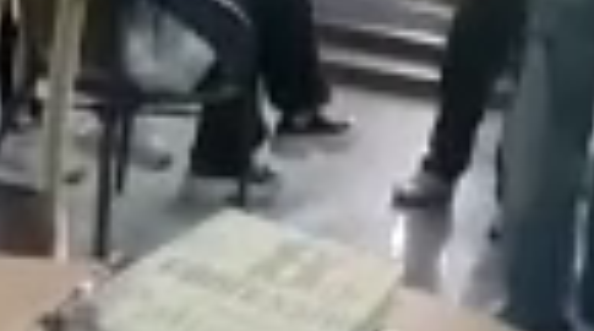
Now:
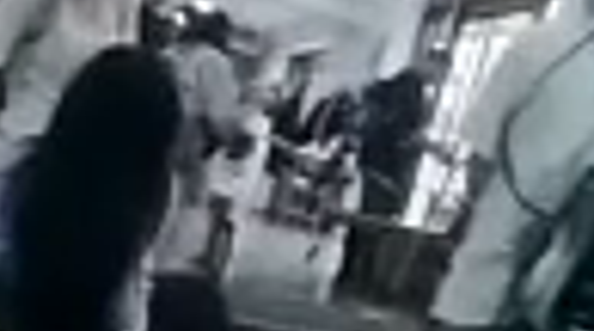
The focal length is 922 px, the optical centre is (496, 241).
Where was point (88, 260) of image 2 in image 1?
out of view
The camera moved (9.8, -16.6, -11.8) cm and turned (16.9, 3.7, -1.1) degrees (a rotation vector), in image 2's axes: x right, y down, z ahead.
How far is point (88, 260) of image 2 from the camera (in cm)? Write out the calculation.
Same point in image 1: out of view, so can't triangulate
Estimated depth ≈ 160.3 cm
